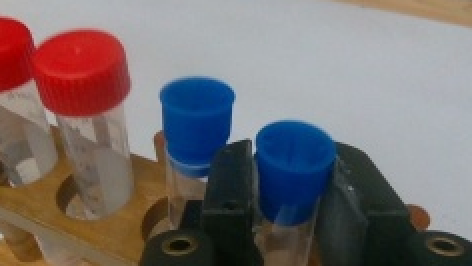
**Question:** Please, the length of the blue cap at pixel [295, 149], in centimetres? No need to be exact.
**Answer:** 2

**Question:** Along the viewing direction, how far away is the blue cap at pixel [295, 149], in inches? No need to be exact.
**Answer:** 3

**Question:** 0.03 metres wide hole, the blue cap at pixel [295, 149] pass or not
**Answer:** Yes

